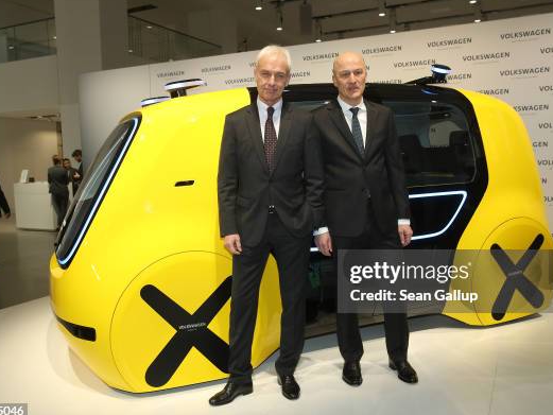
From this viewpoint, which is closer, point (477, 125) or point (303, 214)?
point (303, 214)

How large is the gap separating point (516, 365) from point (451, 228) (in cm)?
82

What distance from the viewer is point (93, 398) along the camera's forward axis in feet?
7.87

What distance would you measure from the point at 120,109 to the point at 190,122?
5099 millimetres

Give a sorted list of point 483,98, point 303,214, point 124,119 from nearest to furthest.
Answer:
point 303,214
point 124,119
point 483,98

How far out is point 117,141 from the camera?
2.45 metres

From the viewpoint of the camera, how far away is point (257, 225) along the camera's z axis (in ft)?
7.12

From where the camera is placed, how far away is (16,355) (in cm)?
302

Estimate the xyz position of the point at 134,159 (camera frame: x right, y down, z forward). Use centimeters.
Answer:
(-68, -23, 232)

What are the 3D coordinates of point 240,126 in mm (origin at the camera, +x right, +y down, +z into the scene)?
(-164, -368, 2209)

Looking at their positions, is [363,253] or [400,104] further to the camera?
[400,104]

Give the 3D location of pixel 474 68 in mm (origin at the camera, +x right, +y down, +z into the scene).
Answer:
(2037, -1427, 4962)

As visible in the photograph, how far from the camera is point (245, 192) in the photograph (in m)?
2.20

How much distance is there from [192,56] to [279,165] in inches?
380

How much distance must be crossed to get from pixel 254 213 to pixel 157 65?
5267 millimetres

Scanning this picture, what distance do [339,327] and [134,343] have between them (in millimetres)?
991

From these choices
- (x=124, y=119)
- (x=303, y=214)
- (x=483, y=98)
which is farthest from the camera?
(x=483, y=98)

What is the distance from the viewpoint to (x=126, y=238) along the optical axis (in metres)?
2.28

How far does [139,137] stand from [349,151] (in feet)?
3.34

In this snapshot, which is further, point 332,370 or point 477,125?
point 477,125

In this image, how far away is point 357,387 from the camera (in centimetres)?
239

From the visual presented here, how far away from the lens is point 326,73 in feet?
18.7

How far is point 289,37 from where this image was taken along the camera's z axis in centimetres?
1459
